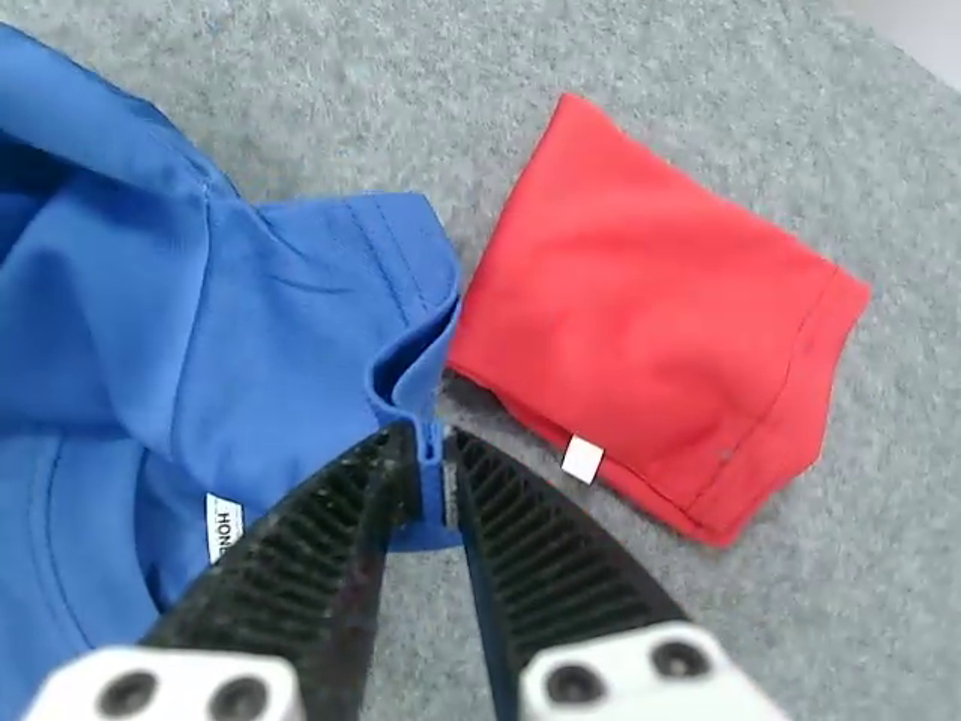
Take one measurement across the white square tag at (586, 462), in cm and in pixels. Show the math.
Real size ≈ 1.5 cm
Edge pixels: (566, 452), (598, 468)
Size in pixels = √((598 - 566)² + (468 - 452)²) = 36 px
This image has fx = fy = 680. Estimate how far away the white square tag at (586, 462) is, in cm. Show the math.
Depth = focal length · real size / size in pixels = 680 · 1.5 / 36 = 28.3 cm
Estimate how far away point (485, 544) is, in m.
0.102
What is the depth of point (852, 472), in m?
0.335
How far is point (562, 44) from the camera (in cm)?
31.5
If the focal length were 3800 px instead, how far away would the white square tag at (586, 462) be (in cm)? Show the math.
Depth = focal length · real size / size in pixels = 3800 · 1.5 / 36 = 158.3 cm
